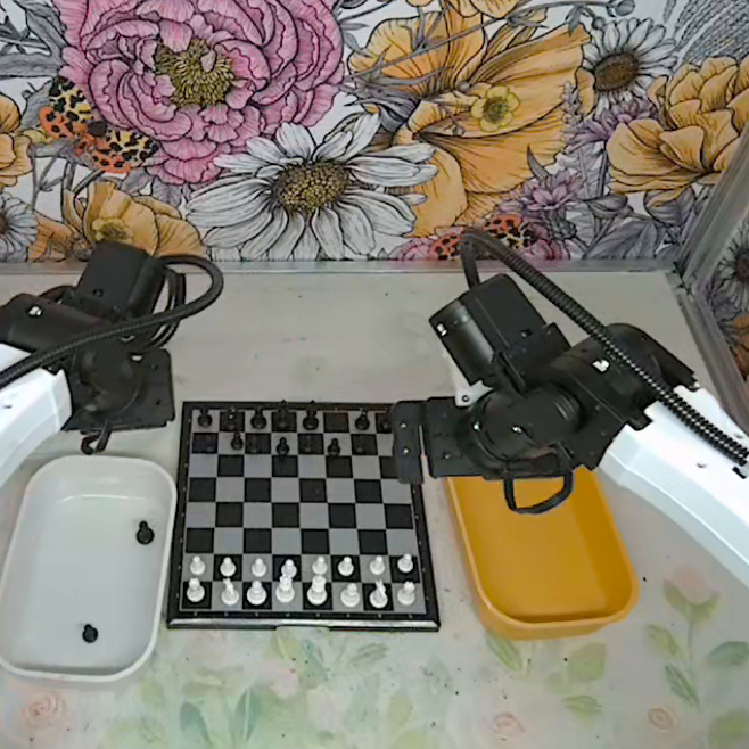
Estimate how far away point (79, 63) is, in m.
1.045
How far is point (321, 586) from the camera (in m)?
0.889
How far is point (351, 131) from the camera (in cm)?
112.2
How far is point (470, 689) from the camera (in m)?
0.862
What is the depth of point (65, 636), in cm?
89.2
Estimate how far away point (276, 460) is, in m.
1.022
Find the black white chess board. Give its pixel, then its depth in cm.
(282, 515), 98.1 cm
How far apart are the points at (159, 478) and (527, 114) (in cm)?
65.2
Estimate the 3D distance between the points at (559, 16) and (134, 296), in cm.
65.6
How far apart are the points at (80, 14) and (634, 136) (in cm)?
71.8
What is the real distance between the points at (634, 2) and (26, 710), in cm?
100.9
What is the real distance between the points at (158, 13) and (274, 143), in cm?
22.7
